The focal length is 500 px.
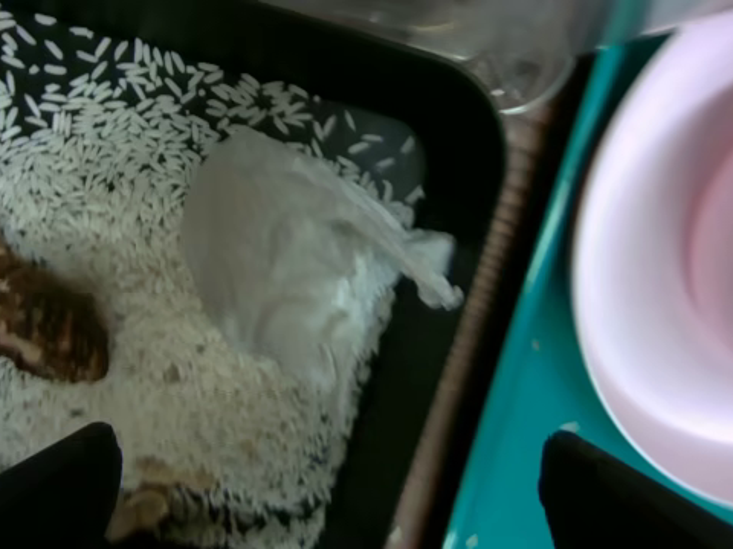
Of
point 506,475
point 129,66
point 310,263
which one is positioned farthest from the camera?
point 506,475

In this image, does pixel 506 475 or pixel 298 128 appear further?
pixel 506 475

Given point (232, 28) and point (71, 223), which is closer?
point (232, 28)

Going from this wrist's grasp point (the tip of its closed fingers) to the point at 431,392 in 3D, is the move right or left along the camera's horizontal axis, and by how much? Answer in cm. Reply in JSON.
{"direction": "right", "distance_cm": 2.4}

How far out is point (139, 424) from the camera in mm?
163

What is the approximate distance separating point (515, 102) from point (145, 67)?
4.40 inches

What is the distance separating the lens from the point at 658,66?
144mm

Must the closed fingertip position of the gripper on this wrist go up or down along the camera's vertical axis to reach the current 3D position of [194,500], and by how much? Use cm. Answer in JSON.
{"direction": "down", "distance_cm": 4.7}

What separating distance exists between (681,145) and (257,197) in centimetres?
13.0

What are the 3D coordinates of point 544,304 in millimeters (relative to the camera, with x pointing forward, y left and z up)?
(174, -60, -10)

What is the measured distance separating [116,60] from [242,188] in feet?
0.213

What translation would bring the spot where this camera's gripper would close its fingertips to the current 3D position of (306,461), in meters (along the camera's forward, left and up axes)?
(0.081, 0.014, -0.033)

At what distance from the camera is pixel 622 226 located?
0.159m

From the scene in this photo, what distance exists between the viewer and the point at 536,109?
16.5cm

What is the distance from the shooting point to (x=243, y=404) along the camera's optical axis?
0.547 ft

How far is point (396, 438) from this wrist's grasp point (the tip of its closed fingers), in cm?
6.1

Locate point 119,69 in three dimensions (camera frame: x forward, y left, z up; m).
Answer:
(0.144, 0.074, 0.062)

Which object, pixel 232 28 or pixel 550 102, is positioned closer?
pixel 232 28

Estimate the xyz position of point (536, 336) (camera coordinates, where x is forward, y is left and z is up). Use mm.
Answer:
(177, -59, -22)

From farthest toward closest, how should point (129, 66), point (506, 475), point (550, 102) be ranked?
point (506, 475)
point (550, 102)
point (129, 66)

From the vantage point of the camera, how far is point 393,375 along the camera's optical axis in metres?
0.166

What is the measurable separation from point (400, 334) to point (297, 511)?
0.258 feet

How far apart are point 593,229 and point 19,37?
0.180m

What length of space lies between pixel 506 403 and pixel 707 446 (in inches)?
2.78

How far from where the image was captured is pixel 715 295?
6.54 inches

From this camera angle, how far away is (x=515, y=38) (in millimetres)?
152

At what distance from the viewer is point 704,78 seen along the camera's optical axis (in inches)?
5.95
